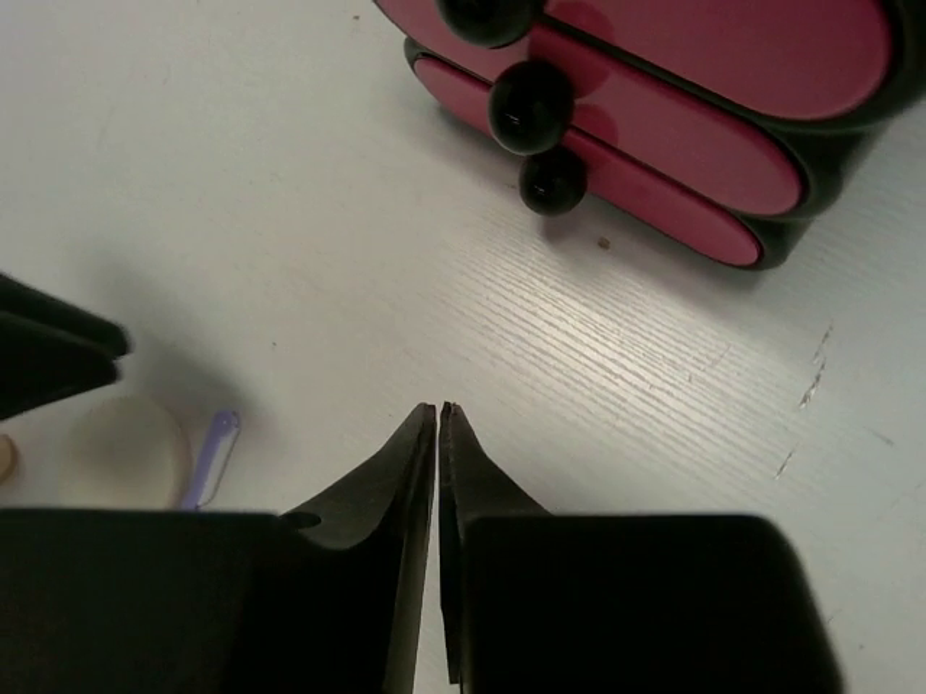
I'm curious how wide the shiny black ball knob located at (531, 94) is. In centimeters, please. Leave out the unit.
2.8

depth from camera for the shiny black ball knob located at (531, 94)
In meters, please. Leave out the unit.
0.187

